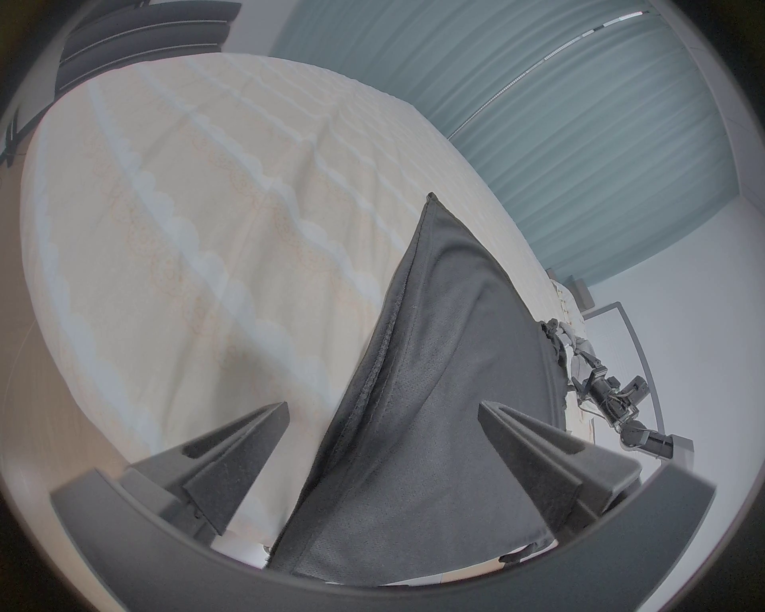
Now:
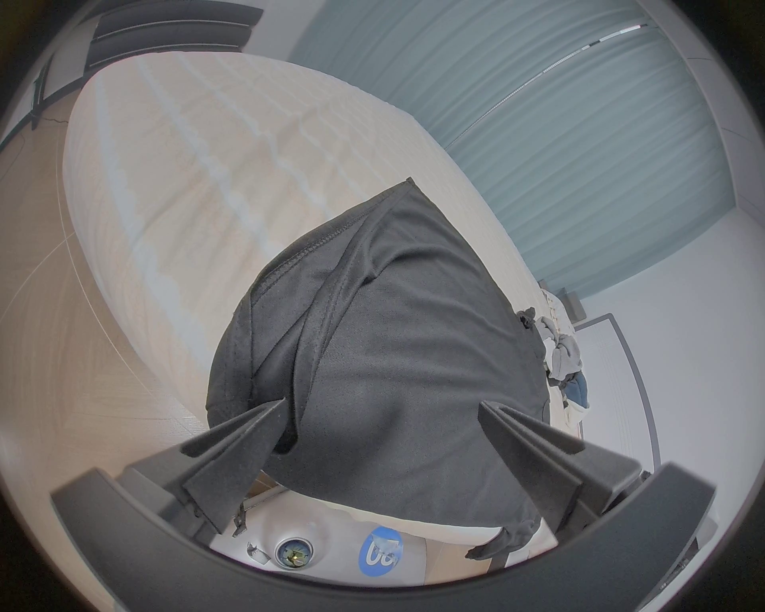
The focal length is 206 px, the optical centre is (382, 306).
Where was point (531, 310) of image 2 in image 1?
[552, 321]
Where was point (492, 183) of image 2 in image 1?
[498, 172]
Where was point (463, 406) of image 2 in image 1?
hidden
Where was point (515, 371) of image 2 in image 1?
[545, 399]
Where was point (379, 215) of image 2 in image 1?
[431, 278]
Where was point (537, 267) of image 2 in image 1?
[545, 257]
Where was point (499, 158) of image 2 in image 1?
[504, 146]
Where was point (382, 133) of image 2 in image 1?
[398, 139]
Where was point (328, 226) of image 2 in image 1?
[390, 326]
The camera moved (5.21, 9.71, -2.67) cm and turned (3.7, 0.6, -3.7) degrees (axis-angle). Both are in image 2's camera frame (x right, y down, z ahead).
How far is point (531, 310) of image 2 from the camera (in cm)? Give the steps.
In image 1: (552, 321)
Lens distortion: too large to triangulate
Estimated depth ≈ 51.8 cm
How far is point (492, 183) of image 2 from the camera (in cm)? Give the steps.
In image 1: (498, 172)
Lens distortion: too large to triangulate
Estimated depth ≈ 124.6 cm
